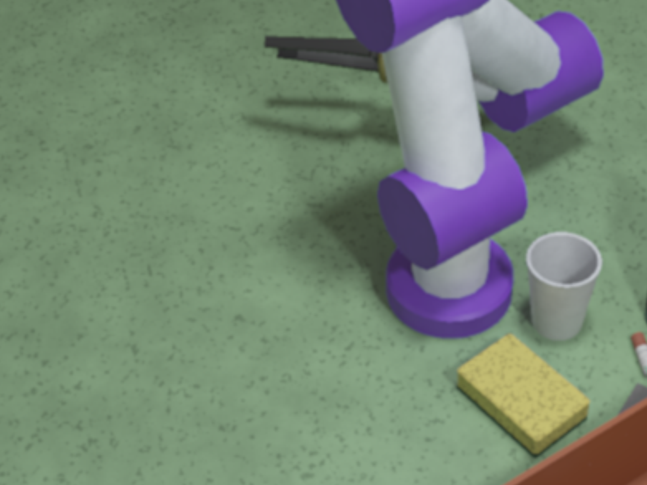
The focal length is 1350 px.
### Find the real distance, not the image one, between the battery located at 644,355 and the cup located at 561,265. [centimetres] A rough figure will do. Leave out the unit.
12

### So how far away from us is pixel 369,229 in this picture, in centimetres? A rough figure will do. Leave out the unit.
150

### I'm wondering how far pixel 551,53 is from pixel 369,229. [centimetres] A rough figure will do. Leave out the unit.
28

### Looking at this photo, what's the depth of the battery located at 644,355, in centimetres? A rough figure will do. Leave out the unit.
134

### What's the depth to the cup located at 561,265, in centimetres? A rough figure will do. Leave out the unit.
138

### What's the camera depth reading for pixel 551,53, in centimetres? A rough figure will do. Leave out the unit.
142

